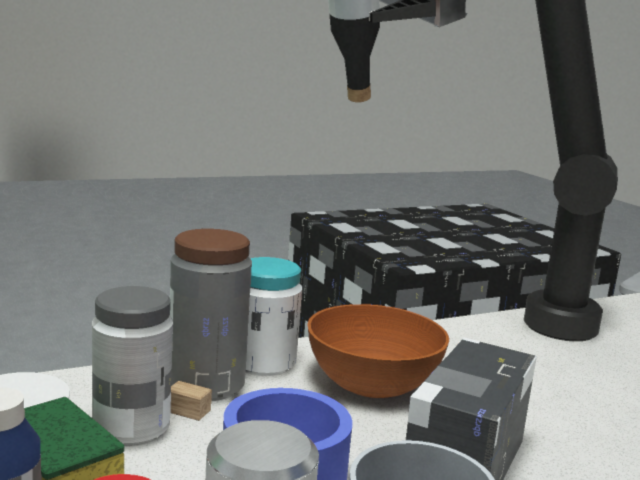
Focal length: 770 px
**Let me know the depth of the bowl at x=377, y=341. I need it in feet. Tell me briefly.**
About 2.6 feet.

**The box at x=475, y=403 is how far from the spot at x=504, y=171? I need it in feet. Tell me briefly.**
Best guess: 20.5 feet.

**Between the bowl at x=377, y=341 and the jar at x=210, y=309, what's the distance? I need it in feet. Tell me briefly.**
Straight line: 0.7 feet.

